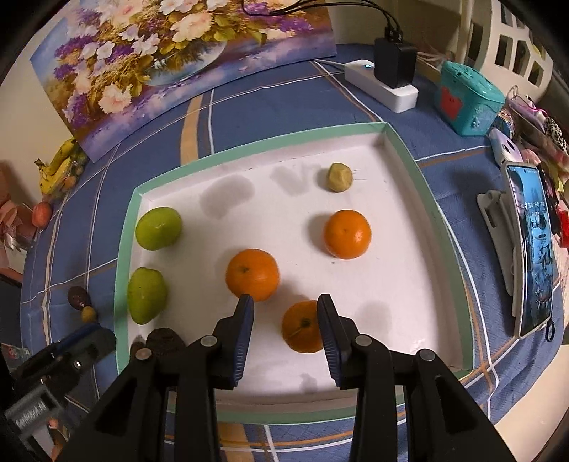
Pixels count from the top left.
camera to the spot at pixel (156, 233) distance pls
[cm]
About 17.4 cm from the camera.
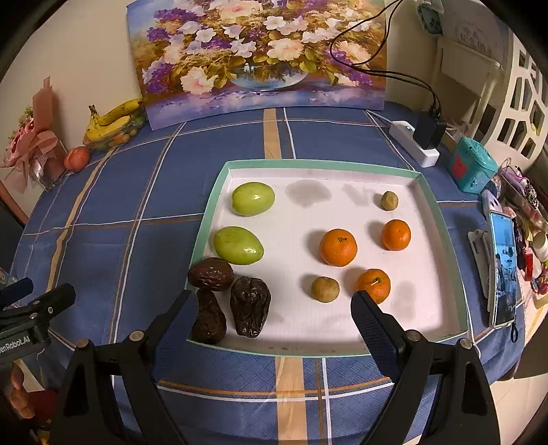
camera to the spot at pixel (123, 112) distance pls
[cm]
About 36.7 cm from the camera.
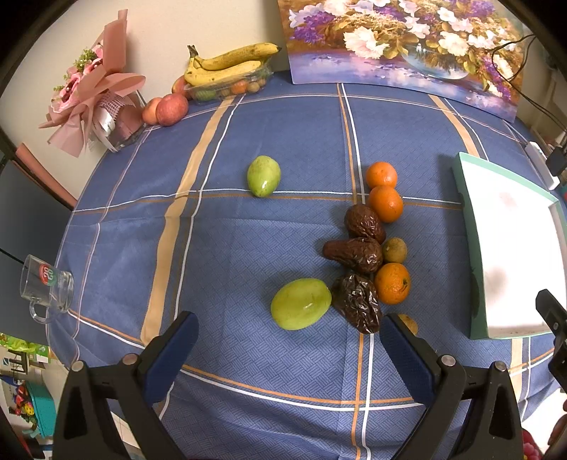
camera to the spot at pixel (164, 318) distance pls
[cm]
About 20.4 cm from the camera.
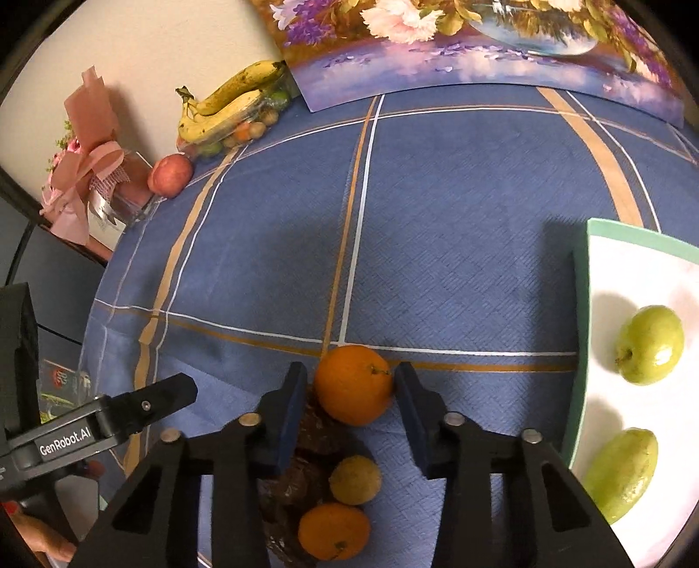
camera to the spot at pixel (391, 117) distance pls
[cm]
About 21.8 cm from the camera.
